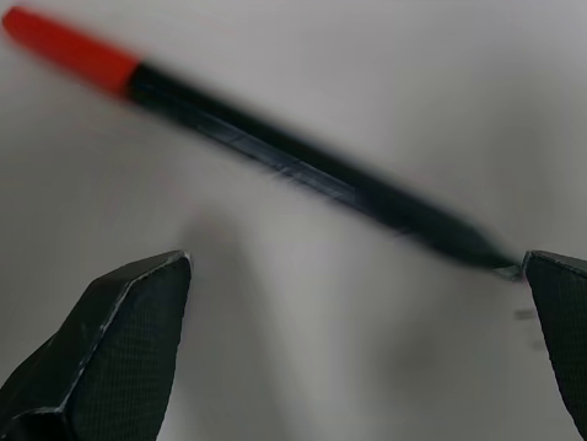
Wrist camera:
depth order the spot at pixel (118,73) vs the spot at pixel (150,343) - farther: spot at pixel (118,73)
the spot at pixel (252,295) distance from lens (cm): 13
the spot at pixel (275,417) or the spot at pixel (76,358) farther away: spot at pixel (275,417)
